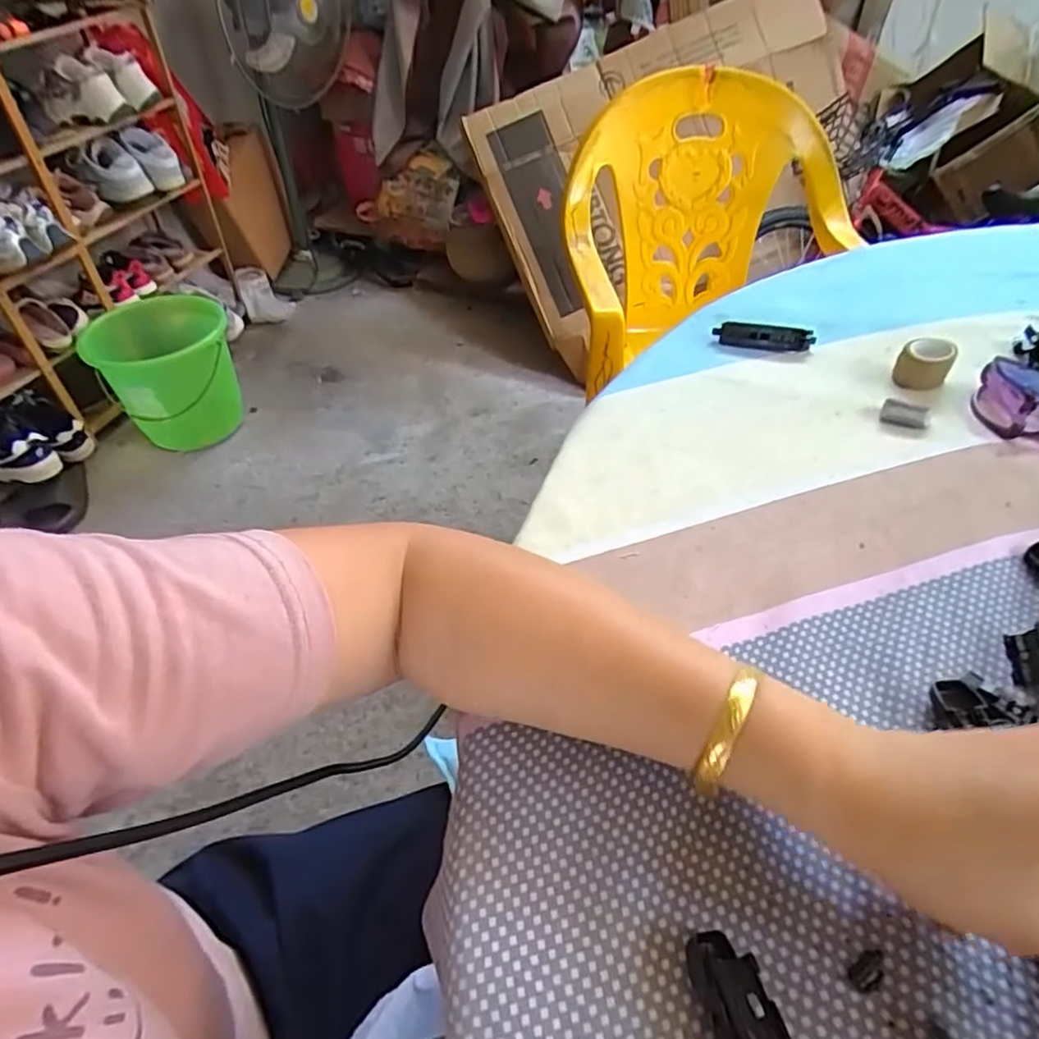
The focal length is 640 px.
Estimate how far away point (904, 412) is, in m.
0.420
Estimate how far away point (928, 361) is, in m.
0.447
